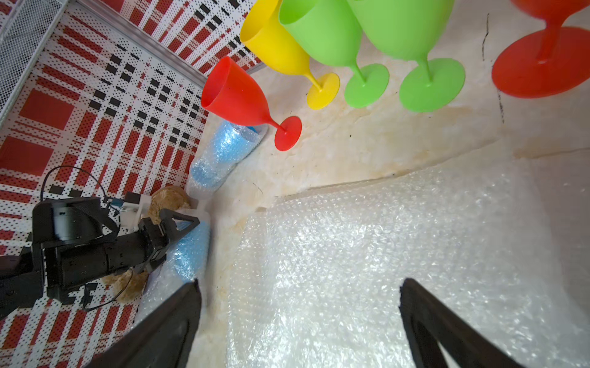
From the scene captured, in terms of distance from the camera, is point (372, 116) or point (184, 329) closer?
point (184, 329)

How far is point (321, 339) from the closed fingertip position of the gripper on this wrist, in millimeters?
211

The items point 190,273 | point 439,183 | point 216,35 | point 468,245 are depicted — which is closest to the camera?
point 468,245

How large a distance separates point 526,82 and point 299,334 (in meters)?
0.378

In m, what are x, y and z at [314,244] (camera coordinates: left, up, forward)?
(-0.026, -0.088, 0.307)

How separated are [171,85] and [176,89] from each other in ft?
0.058

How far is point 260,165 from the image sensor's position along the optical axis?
465mm

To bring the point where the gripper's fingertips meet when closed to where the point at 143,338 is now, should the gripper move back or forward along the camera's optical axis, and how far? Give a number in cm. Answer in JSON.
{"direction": "back", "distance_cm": 3.1}

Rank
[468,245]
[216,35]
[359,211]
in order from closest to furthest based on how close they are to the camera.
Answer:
[468,245]
[359,211]
[216,35]

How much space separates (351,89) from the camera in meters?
0.361

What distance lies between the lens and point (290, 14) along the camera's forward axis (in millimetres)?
258

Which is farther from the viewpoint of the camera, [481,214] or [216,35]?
[216,35]

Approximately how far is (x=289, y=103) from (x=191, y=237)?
1.148 feet

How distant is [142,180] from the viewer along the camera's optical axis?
2.133 feet

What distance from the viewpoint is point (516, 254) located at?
0.181m

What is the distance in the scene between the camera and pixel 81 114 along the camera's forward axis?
54.6 cm

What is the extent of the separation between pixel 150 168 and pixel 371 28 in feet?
2.393

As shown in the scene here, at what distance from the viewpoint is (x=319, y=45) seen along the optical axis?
0.244m

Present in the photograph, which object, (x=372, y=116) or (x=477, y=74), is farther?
(x=372, y=116)

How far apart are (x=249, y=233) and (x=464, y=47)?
0.428 metres

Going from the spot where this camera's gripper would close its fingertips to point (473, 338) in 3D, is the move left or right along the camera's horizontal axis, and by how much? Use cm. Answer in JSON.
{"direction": "right", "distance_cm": 5.3}

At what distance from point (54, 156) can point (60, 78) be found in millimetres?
182

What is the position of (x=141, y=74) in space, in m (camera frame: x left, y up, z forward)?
(0.489, 0.313, 0.647)

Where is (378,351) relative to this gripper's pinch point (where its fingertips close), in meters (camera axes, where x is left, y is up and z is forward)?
(-0.085, -0.117, 0.123)

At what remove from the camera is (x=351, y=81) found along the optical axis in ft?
1.198

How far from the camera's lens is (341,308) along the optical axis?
253 millimetres

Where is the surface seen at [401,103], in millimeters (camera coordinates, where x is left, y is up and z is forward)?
(-151, 105, 298)
